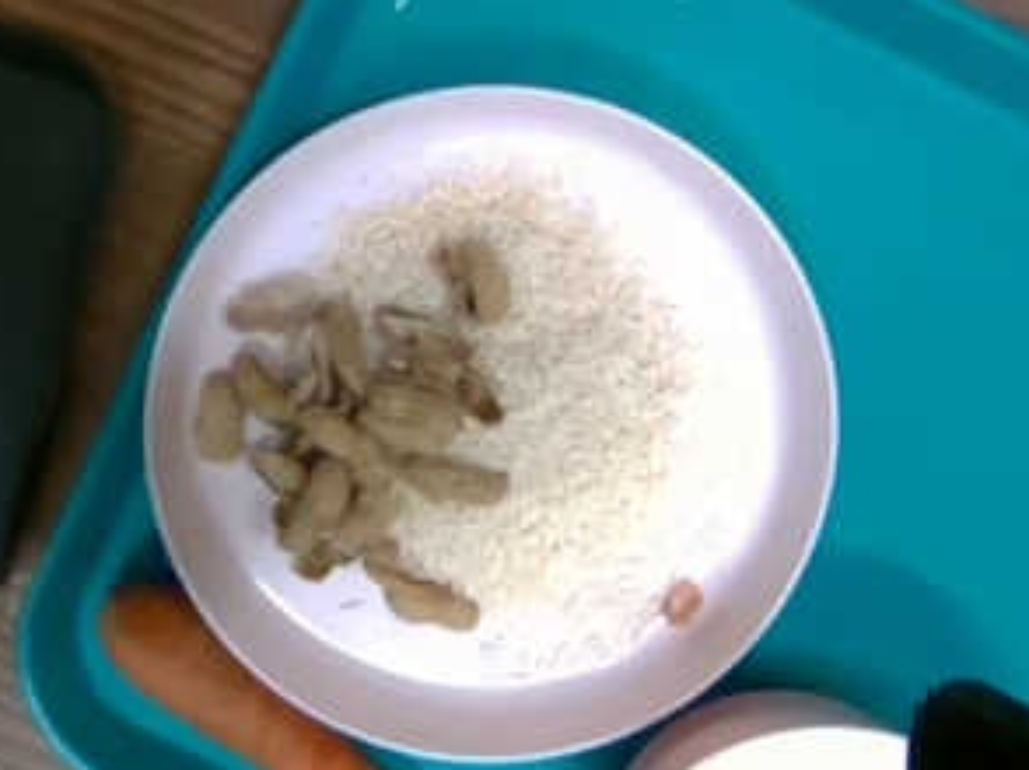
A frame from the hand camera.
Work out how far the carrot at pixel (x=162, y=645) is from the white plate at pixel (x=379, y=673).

Best guess: 2.5 in.

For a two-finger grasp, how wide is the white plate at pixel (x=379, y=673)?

Just about 7.4 in.

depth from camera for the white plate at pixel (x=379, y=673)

It's about 13.0 in away.

